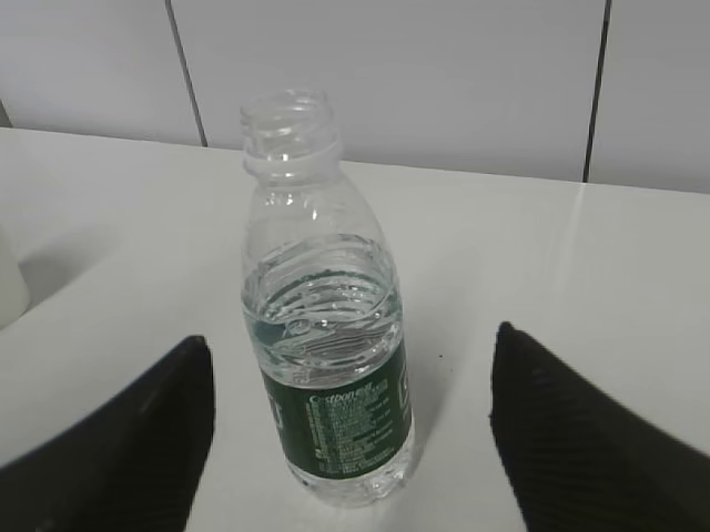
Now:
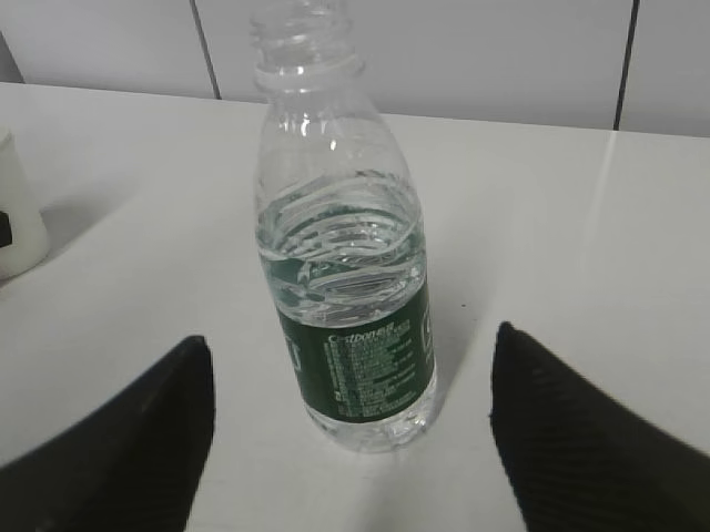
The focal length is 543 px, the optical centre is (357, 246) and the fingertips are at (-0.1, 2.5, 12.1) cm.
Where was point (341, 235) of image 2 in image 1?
[323, 298]
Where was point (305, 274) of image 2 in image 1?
[288, 338]
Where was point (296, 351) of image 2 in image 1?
[278, 410]
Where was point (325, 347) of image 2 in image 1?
[307, 407]
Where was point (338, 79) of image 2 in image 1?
[321, 163]
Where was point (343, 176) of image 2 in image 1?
[324, 242]
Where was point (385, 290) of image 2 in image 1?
[364, 352]
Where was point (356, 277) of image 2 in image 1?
[337, 339]
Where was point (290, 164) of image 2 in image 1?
[275, 231]
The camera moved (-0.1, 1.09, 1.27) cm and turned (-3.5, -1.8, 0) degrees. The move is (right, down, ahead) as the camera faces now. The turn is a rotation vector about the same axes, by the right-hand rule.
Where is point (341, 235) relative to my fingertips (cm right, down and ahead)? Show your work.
Same point in image 1: (323, 298)
Lens distortion: small
Corrected for the turn = (323, 298) rotated by (3.5, 1.8, 0) degrees = (340, 265)
Shift in y = 265 - 235 = 30 px
Pixels from centre = 265 - 246 = 19 px
Depth = (focal length × move down - pixels from centre × move ahead) / shift = (543 × 1.09 - 19 × 1.27) / 30 = (591.87 - 24.13) / 30 = 567.74 / 30 = 18.9 cm
Right of the camera = (x - centre x) × depth / focal length = (341 - 357) × 18.9 / 543 = -0.6 cm
Down from the camera = (y - centre y) × depth / focal length = (235 - 246) × 18.9 / 543 = -0.4 cm
Offset = (right, down, depth) - fingertips = (-0.6, -0.4, 18.9) - (-0.1, 2.5, 12.1) = (-0.5, -2.9, 6.8) cm
If I closed now, would that point be between the fingertips? no
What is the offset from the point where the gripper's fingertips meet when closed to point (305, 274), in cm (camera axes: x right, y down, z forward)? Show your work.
Same point in image 1: (288, 338)
Lens distortion: small
Corrected for the turn = (288, 338) rotated by (3.5, 1.8, 0) degrees = (306, 304)
Shift in y = 304 - 274 = 30 px
Pixels from centre = 304 - 246 = 58 px
Depth = (focal length × move down - pixels from centre × move ahead) / shift = (543 × 1.09 - 58 × 1.27) / 30 = (591.87 - 73.66) / 30 = 518.21 / 30 = 17.3 cm
Right of the camera = (x - centre x) × depth / focal length = (305 - 357) × 17.3 / 543 = -1.7 cm
Down from the camera = (y - centre y) × depth / focal length = (274 - 246) × 17.3 / 543 = 0.9 cm
Offset = (right, down, depth) - fingertips = (-1.7, 0.9, 17.3) - (-0.1, 2.5, 12.1) = (-1.6, -1.6, 5.2) cm
If I closed now, would that point be between the fingertips? no
